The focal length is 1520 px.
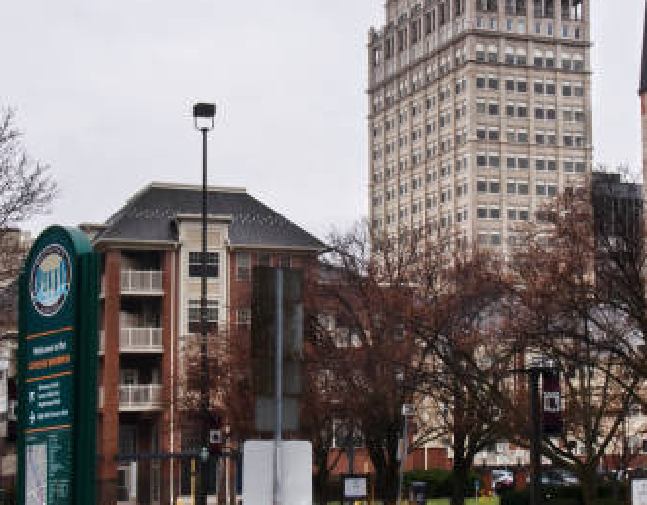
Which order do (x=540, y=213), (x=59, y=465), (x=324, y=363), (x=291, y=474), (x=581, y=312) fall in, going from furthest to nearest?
1. (x=324, y=363)
2. (x=540, y=213)
3. (x=581, y=312)
4. (x=291, y=474)
5. (x=59, y=465)

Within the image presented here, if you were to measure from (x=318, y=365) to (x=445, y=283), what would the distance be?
691 cm

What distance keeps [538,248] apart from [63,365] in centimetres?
3061

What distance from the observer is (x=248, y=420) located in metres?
54.5

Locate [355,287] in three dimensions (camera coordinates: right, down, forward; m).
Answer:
(1.11, 1.21, 52.31)

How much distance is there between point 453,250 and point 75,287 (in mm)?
51132

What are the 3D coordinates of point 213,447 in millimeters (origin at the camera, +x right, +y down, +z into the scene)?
(-3030, 5371, 41916)

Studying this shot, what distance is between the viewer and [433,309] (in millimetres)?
48538

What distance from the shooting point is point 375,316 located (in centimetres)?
5063

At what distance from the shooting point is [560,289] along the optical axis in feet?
113

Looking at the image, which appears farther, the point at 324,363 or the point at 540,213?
the point at 324,363

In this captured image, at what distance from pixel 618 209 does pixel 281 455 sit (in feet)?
81.0

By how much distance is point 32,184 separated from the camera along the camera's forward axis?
1300 inches

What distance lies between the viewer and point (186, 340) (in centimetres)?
7729

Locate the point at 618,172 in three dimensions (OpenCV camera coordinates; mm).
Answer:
(7598, -2056, 38795)

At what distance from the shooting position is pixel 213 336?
218 feet

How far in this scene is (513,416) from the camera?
1522 inches

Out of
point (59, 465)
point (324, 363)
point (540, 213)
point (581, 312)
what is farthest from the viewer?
point (324, 363)

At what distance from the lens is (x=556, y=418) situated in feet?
90.1

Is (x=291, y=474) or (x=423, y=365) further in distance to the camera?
(x=423, y=365)

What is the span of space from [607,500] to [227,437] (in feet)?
48.5

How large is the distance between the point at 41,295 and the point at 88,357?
0.79 metres
